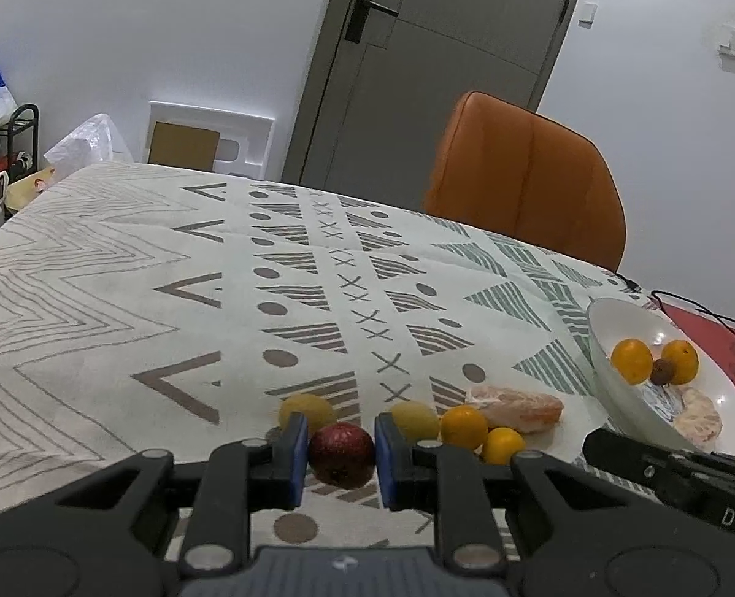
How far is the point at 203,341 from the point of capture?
0.230m

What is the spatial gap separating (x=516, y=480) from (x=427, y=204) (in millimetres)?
625

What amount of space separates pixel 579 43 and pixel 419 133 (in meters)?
0.738

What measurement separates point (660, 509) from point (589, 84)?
168.2 centimetres

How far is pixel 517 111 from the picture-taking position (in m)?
0.779

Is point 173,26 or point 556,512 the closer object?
point 556,512

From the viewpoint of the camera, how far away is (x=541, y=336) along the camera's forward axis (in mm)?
355

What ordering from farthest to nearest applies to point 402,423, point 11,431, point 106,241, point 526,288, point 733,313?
point 733,313 > point 526,288 > point 106,241 > point 402,423 > point 11,431

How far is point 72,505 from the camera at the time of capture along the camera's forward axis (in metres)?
0.067

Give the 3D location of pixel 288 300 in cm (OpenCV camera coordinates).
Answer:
(-5.1, 0.1, 28.9)

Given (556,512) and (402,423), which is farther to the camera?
(402,423)

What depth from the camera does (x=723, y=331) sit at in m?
0.620

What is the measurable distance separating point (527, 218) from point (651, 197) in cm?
57.2

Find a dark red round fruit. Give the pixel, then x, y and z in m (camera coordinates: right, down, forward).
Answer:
(342, 453), at (-0.007, 0.044, 0.124)

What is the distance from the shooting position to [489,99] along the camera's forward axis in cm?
73.5

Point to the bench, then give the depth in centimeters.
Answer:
[71,304], 22.2 centimeters

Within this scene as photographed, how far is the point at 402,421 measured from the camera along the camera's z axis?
21.3 centimetres

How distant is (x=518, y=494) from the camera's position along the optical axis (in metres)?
0.088

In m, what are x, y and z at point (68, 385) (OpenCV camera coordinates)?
(-0.139, 0.039, 0.177)
